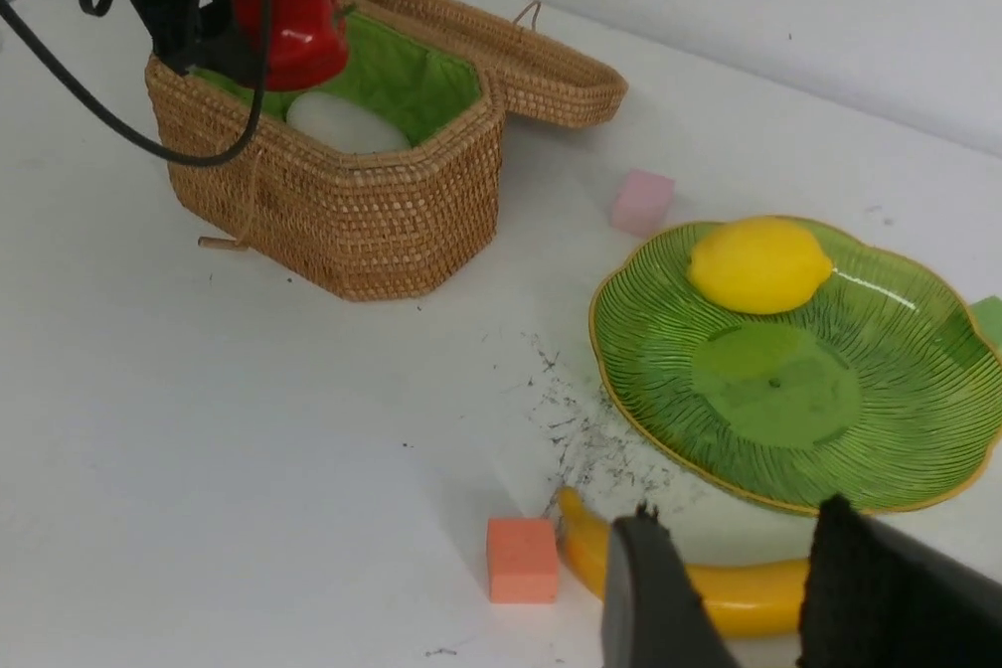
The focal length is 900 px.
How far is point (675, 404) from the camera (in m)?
0.590
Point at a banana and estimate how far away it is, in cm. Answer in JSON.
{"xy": [751, 594], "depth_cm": 47.1}
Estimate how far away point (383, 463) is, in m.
0.575
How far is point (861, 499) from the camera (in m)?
0.526
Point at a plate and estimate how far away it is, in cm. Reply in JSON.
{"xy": [823, 401], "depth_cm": 58.8}
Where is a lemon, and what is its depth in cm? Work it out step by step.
Location: (760, 266)
Edges: (760, 217), (760, 314)
Apparent size = 314 - 217 = 97 px
Physical size ≈ 6.6 cm
Depth = focal length × physical size / apparent size = 900 × 6.6 / 97 = 61.2 cm
